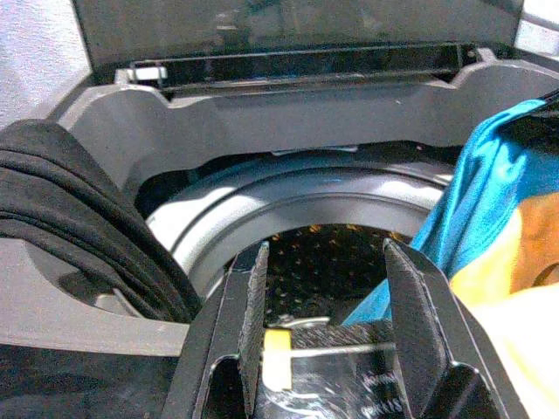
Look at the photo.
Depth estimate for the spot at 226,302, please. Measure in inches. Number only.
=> 3.1
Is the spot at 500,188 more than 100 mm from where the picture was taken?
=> Yes
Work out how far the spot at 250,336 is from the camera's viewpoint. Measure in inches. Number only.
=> 3.0
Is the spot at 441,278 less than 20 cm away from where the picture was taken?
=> Yes
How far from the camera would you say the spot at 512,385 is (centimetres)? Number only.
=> 6.4
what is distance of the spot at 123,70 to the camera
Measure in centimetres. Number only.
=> 32.0
